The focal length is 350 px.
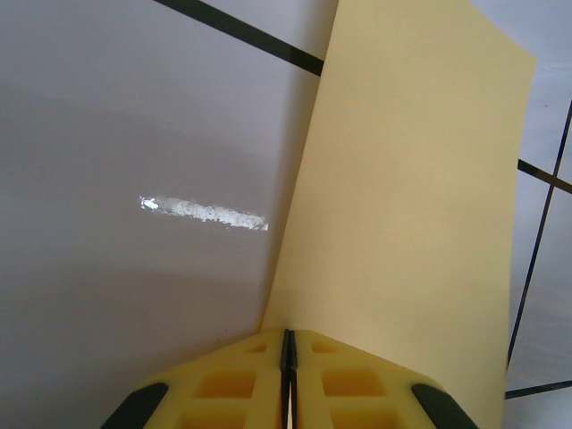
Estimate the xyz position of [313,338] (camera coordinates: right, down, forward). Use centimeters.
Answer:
(0.7, 2.9, 8.3)

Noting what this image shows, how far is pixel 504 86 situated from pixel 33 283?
0.504 feet

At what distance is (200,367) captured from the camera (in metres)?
0.07

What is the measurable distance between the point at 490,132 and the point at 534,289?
0.08 metres

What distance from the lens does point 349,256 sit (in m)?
0.10

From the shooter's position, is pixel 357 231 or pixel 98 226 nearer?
pixel 98 226

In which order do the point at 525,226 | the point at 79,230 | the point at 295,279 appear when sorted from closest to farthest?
1. the point at 79,230
2. the point at 295,279
3. the point at 525,226

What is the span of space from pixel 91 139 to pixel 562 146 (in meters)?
0.18

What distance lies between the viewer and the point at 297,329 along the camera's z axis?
0.317 feet

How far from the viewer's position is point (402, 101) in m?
0.10

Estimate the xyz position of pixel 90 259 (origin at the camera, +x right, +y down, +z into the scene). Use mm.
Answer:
(-38, 8, 69)

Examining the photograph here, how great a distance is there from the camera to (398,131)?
0.11m

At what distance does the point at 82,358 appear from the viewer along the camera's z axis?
0.07 metres

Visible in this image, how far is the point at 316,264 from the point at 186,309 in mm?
36

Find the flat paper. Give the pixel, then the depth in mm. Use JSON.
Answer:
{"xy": [412, 197], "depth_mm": 113}

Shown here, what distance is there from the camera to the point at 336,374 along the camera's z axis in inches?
2.76

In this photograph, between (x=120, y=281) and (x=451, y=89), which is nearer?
(x=120, y=281)

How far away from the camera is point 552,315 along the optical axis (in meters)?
0.17
